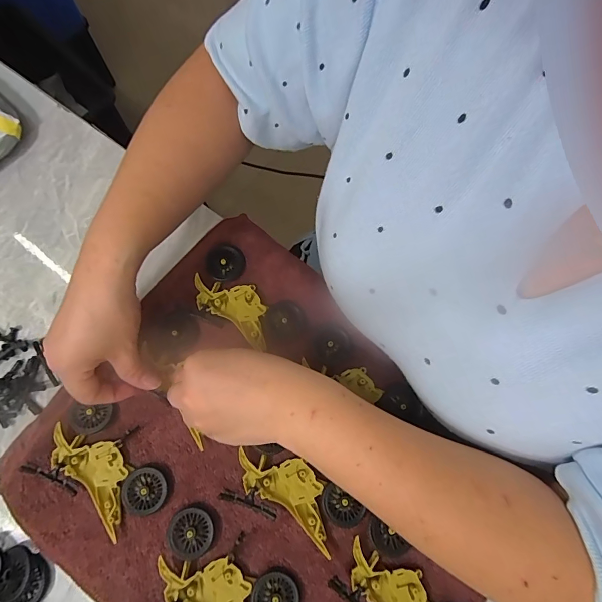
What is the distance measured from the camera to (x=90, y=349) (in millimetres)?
275

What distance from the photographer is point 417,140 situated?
21.2cm

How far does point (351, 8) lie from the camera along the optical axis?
213 mm

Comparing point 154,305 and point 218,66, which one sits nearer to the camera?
point 218,66

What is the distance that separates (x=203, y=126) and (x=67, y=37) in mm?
1257

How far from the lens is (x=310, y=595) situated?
29.5 centimetres

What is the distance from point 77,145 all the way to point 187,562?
44.1 cm

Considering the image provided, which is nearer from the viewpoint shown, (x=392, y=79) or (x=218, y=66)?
(x=392, y=79)

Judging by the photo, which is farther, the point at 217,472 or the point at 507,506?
the point at 217,472

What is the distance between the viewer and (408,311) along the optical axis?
25.1 cm

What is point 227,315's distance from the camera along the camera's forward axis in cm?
35.3

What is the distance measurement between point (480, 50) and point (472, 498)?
0.240 metres

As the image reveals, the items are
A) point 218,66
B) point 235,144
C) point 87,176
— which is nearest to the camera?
point 218,66

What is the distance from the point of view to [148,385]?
0.316 m

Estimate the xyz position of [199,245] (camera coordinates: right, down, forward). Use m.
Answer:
(-0.104, -0.057, 0.379)

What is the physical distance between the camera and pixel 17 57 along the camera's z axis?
1002mm

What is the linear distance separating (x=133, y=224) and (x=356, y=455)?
225 mm

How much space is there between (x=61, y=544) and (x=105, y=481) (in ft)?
0.194

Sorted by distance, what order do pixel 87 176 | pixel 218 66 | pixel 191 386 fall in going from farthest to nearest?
1. pixel 87 176
2. pixel 218 66
3. pixel 191 386

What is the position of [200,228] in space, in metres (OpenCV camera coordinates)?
(-0.106, -0.077, 0.391)

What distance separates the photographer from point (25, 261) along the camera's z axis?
0.387m

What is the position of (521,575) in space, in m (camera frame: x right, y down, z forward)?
(0.122, 0.152, 0.205)

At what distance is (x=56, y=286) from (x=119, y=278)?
15.4 centimetres
